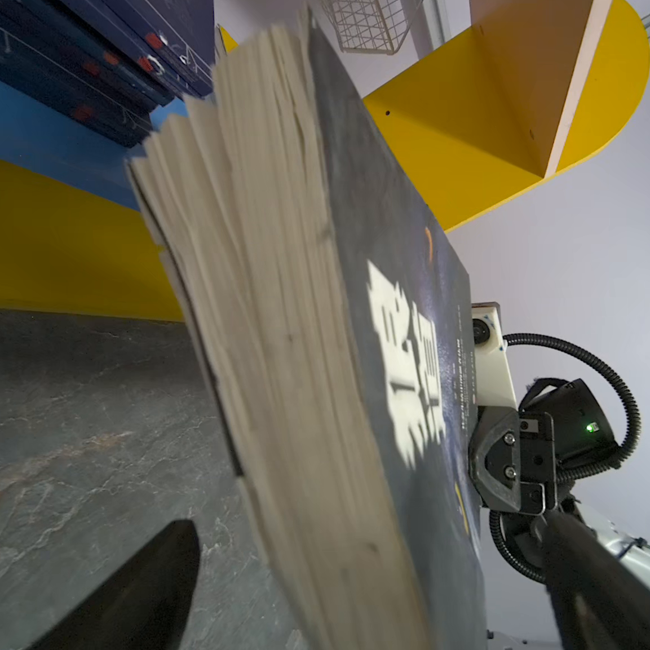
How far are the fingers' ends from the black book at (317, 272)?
6.6 centimeters
